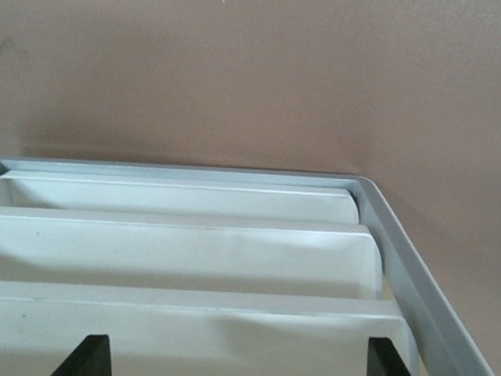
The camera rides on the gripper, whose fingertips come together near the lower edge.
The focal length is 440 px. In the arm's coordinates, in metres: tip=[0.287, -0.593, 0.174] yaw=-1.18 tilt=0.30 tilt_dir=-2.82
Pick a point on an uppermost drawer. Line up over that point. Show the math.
Uppermost drawer: at (187, 354)
Where the gripper would land: (245, 315)
Offset right in the image ≈ -0.028 m
Offset up in the image ≈ -0.021 m
Image right, in the arm's axes = (cos(yaw), sin(yaw)) = (cos(-1.18), sin(-1.18)) = (0.381, -0.925)
Image up, in the arm's axes = (-sin(yaw), cos(yaw)) = (0.925, 0.381)
Move = offset right · image right + offset up · image up = -0.028 · (0.381, -0.925) + (-0.021) · (0.925, 0.381) = (-0.030, 0.018) m
Goal = tip + move = (0.287, -0.593) + (-0.030, 0.018) = (0.257, -0.575) m
Distance to move = √((-0.030)² + 0.018²) = 0.035 m
Already lined up (within 0.02 m)? 0.035 ≥ 0.02, so no
